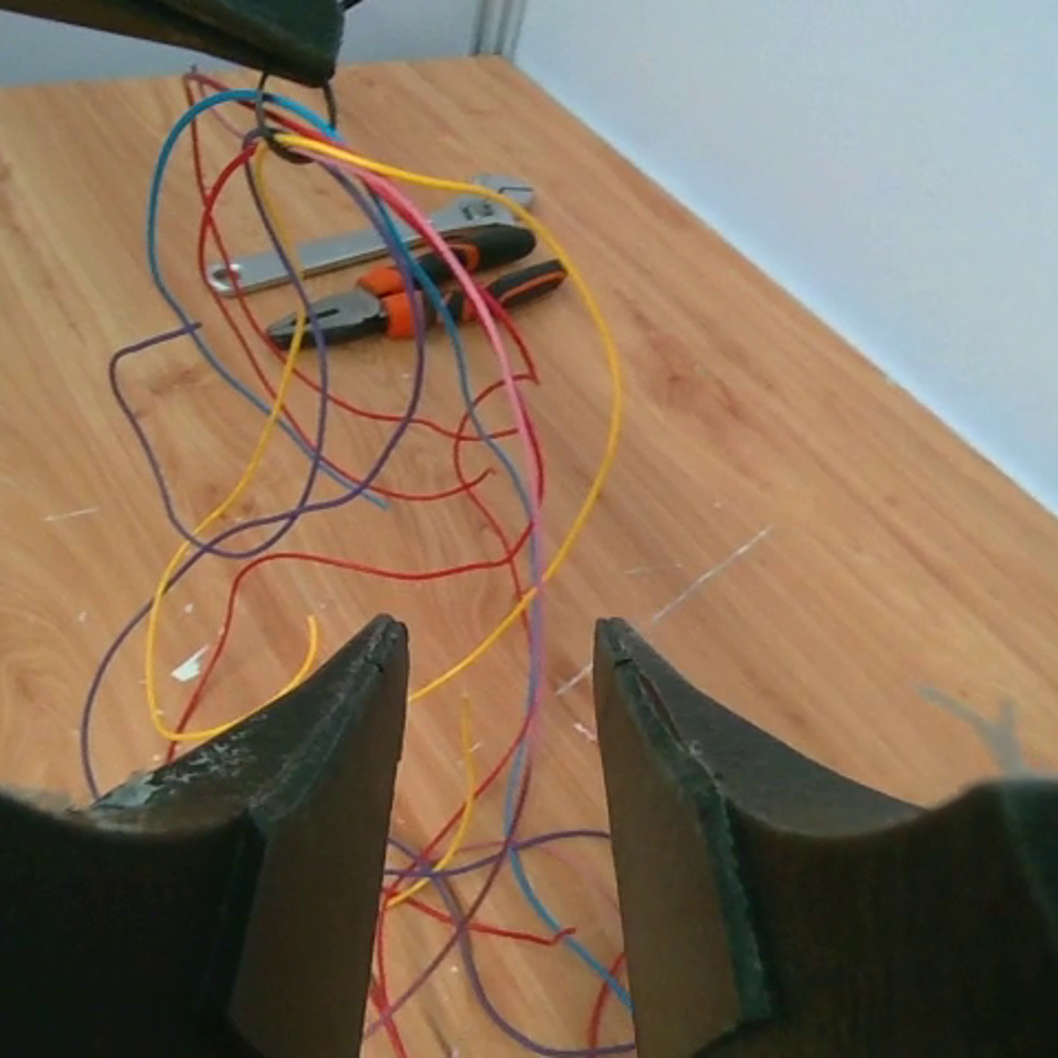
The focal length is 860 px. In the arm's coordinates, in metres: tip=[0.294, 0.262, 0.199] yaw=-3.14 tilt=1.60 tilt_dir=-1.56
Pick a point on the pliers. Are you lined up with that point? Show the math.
Pliers: at (375, 307)
Spot straight below the gripper: (365, 949)
Offset right in the picture ≈ -0.033 m
Offset up in the picture ≈ 0.327 m
Picture right, in the arm's axes = (cos(yaw), sin(yaw)) = (cos(-3.14), sin(-3.14)) = (-1.000, -0.002)
Picture up, in the arm's axes = (-sin(yaw), cos(yaw)) = (0.002, -1.000)
Move = offset right × picture right + offset up × picture up = -0.033 × (-1.000, -0.002) + 0.327 × (0.002, -1.000) = (0.034, -0.327) m
Goal = tip + move = (0.294, 0.262) + (0.034, -0.327) = (0.328, -0.065) m
Length of the move = √(0.034² + (-0.327)²) = 0.329 m
Lined up (within 0.02 m)? 0.329 ≥ 0.02, so no
